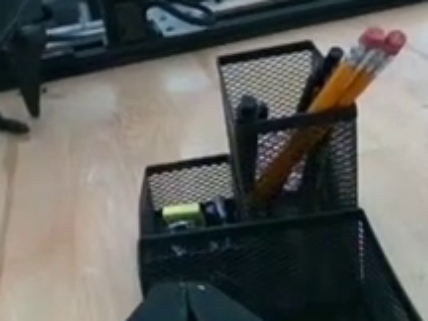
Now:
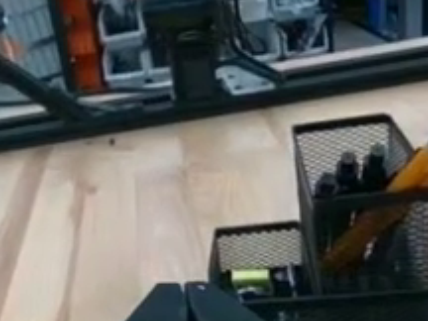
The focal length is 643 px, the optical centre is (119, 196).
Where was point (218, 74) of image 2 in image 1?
[149, 15]
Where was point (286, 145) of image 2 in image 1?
[214, 79]
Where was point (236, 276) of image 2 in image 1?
[167, 211]
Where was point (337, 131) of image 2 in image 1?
[262, 61]
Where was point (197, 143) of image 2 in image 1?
[130, 87]
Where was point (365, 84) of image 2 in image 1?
[295, 21]
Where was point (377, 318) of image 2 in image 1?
[302, 240]
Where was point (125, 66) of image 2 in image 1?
[63, 19]
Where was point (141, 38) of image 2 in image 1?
out of view
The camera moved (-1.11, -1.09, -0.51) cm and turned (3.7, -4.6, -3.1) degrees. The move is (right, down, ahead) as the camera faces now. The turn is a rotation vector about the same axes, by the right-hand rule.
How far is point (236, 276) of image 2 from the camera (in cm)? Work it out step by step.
Match in image 1: (167, 211)
Lens distortion: small
Corrected for the turn = (167, 211) rotated by (-3.7, 4.6, 3.1) degrees = (218, 257)
Disparity in y = 257 - 276 = -19 px
Pixels from centre = 257 - 196 = 61 px
Depth = (focal length × move down - pixels from centre × move ahead) / disparity = (643 × (-1.09) - 61 × (-0.51)) / (-19) = (-700.87 - (-31.11)) / (-19) = -669.76 / (-19) = 35.3 cm
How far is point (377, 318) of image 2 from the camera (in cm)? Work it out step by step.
Match in image 1: (302, 240)
Lens distortion: small
Corrected for the turn = (302, 240) rotated by (-3.7, 4.6, 3.1) degrees = (357, 295)
Disparity in y = 295 - 318 = -23 px
Pixels from centre = 295 - 196 = 99 px
Depth = (focal length × move down - pixels from centre × move ahead) / disparity = (643 × (-1.09) - 99 × (-0.51)) / (-23) = (-700.87 - (-50.49)) / (-23) = -650.38 / (-23) = 28.3 cm
